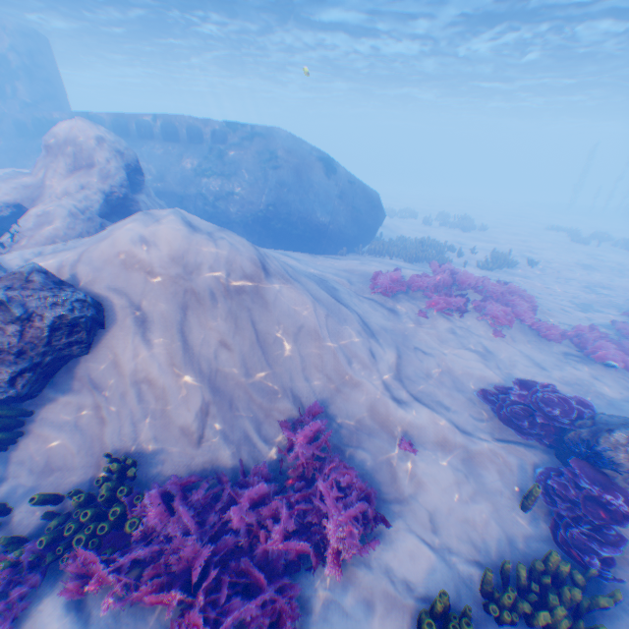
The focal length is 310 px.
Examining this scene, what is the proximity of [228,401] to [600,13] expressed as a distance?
25.8 m

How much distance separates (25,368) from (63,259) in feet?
8.18

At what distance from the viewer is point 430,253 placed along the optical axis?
17781 mm

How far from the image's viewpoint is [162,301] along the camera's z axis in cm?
602

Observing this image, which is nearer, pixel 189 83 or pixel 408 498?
pixel 408 498

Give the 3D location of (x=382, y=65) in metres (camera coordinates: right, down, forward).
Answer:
(6.17, -22.52, 28.42)

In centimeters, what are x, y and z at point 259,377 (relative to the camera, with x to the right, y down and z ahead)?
(-113, 132, 654)

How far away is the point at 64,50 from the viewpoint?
1215 inches

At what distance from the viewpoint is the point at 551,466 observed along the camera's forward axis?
21.1 feet

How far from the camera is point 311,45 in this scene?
24.4 metres

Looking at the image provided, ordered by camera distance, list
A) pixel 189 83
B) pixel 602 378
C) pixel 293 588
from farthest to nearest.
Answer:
pixel 189 83 > pixel 602 378 > pixel 293 588

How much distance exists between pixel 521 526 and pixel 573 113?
210 ft

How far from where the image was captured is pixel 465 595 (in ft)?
15.2

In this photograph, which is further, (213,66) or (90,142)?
(213,66)

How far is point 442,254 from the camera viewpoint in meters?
19.0

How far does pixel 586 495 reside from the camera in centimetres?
539

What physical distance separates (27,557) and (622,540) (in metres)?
8.95

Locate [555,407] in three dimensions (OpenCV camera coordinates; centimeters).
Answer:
(514, 198, 670)

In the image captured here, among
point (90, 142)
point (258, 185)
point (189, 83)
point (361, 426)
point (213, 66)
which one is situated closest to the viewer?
point (361, 426)

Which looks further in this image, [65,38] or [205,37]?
[65,38]

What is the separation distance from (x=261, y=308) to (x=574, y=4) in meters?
22.4

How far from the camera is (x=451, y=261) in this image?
1788 cm

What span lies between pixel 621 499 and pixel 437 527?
116 inches
